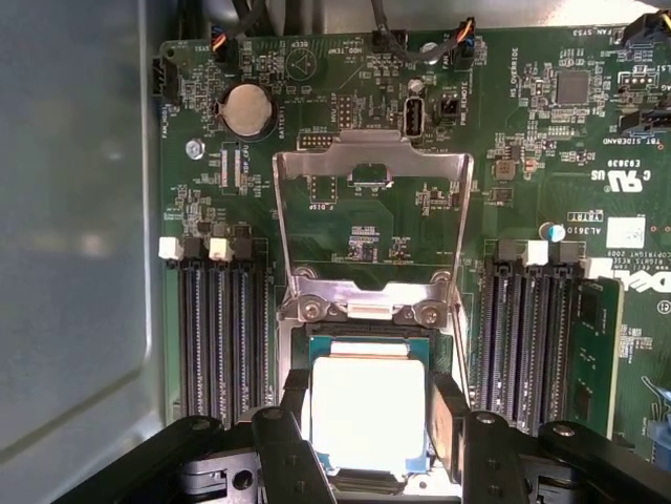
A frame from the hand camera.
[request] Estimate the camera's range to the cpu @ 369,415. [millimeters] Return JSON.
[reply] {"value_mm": 153}
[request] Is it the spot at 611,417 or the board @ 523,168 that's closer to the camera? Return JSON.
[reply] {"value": "spot at 611,417"}
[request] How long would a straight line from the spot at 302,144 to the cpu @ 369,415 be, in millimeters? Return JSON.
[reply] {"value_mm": 108}
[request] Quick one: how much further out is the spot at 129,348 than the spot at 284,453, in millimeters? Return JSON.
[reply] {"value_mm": 70}
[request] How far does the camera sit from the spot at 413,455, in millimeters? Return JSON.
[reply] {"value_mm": 155}
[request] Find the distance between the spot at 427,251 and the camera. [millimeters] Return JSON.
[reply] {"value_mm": 163}
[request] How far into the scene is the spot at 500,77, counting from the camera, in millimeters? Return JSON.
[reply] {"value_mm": 154}
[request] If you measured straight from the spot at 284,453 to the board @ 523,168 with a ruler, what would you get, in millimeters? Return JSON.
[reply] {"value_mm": 130}
